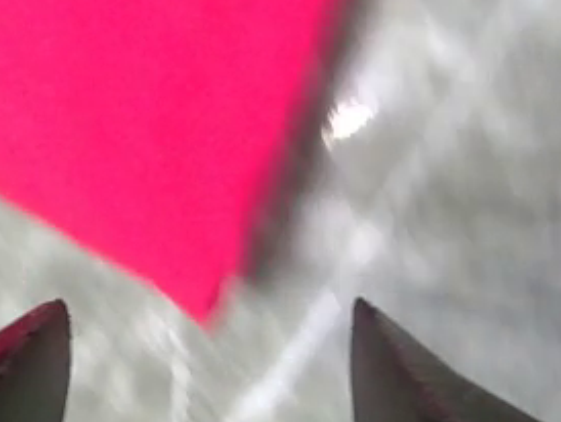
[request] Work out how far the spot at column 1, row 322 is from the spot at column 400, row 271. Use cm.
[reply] 13.8 cm.
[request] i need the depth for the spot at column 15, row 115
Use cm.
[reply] 20.7 cm.
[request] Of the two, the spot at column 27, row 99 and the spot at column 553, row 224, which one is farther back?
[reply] The spot at column 27, row 99.
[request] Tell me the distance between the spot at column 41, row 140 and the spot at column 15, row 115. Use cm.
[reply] 1.0 cm.
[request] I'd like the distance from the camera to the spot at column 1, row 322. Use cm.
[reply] 25.6 cm.
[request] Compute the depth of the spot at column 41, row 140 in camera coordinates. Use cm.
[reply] 20.5 cm.
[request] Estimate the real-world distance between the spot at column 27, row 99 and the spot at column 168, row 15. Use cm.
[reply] 4.8 cm.
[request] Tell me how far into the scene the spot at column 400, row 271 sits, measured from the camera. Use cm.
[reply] 18.8 cm.
